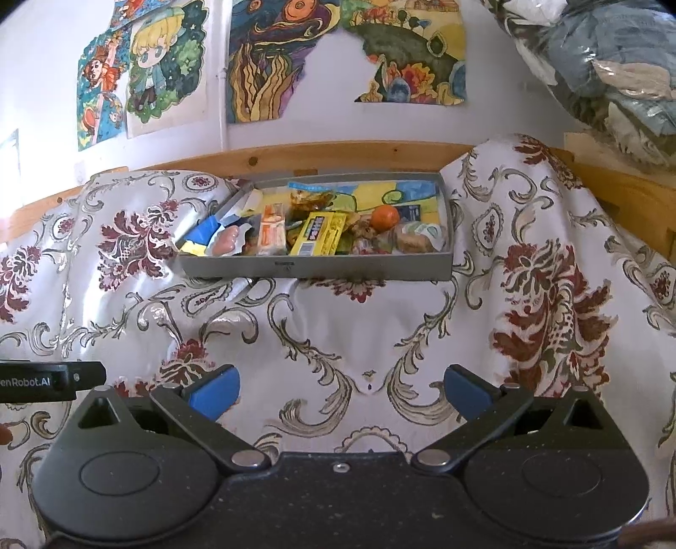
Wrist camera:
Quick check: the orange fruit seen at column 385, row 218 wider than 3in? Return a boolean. false
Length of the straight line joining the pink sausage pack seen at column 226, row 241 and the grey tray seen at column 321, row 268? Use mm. 165mm
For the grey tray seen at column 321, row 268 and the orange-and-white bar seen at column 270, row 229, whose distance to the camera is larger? the orange-and-white bar
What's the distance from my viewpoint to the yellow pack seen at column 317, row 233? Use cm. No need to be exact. 38cm
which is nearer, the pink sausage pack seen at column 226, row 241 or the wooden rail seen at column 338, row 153 the pink sausage pack
